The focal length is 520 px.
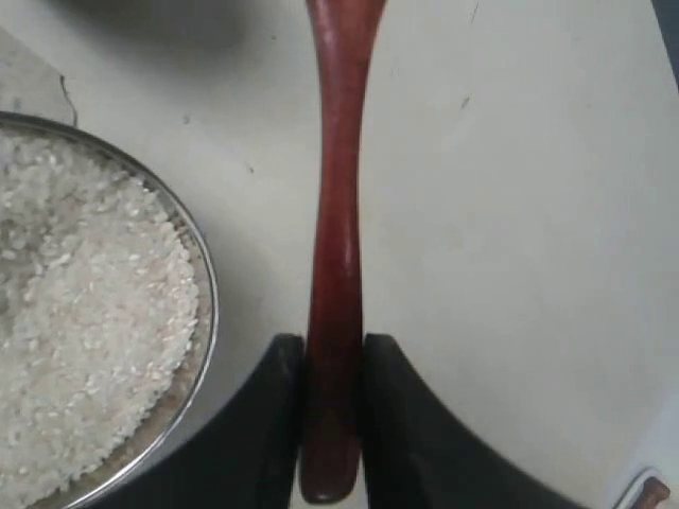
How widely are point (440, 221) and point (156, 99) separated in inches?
7.22

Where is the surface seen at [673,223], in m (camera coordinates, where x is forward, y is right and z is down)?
(0.476, 0.302, -0.009)

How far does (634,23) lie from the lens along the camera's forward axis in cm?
38.0

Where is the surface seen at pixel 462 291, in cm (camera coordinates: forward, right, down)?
(35.5, 8.4, 3.9)

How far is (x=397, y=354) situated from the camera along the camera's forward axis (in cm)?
10.6

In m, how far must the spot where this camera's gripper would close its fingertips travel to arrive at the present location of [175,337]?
0.10

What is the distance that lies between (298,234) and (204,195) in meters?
0.06

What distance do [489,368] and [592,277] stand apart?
0.400ft

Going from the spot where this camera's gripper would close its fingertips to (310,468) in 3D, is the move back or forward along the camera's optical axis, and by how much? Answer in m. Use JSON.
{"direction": "back", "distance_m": 0.017}

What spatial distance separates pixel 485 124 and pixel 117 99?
0.704ft

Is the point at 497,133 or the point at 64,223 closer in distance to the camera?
the point at 64,223

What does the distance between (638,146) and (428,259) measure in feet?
0.72

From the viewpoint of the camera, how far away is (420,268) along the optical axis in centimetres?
33.1

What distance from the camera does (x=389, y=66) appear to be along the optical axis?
0.28 meters

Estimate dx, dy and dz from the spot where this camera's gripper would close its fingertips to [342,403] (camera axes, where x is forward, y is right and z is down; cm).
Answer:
(-1.7, 0.1, 0.2)

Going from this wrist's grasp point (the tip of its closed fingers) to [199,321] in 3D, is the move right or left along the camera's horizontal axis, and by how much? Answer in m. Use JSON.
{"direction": "left", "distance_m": 0.052}

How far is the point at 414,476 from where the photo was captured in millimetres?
65

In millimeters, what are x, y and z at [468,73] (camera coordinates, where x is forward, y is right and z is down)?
(312, 77, -95)

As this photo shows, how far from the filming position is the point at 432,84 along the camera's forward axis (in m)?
0.30

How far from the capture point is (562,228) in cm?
39.5

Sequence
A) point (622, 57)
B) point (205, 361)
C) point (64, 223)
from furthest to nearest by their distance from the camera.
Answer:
point (622, 57), point (205, 361), point (64, 223)

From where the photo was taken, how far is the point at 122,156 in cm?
16.4

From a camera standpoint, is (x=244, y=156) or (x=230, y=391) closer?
(x=244, y=156)

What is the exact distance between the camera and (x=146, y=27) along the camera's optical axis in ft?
0.72

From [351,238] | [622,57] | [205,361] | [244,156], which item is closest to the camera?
[351,238]

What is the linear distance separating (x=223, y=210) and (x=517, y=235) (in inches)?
8.55

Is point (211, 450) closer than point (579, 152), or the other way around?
point (211, 450)
